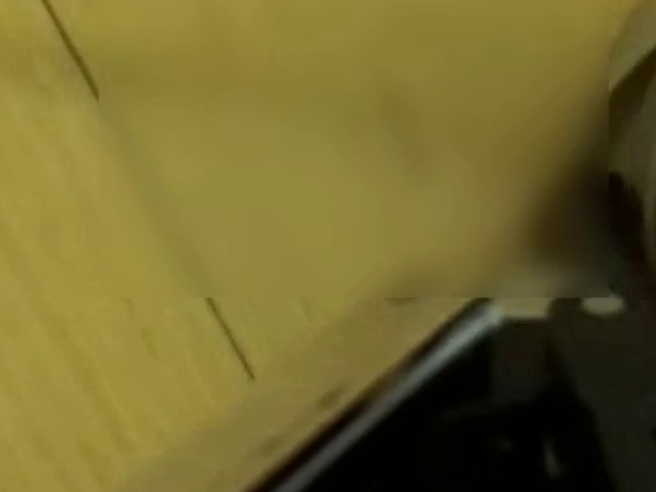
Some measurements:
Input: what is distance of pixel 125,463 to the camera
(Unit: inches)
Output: ~8.2 inches.
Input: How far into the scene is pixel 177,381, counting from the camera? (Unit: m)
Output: ~0.201 metres.
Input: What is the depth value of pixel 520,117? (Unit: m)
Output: ~0.174 metres.
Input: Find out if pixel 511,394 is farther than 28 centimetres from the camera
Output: No.
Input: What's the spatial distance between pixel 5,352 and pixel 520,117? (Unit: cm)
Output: ~9.0 centimetres.
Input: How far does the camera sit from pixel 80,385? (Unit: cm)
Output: ~20.2 centimetres.
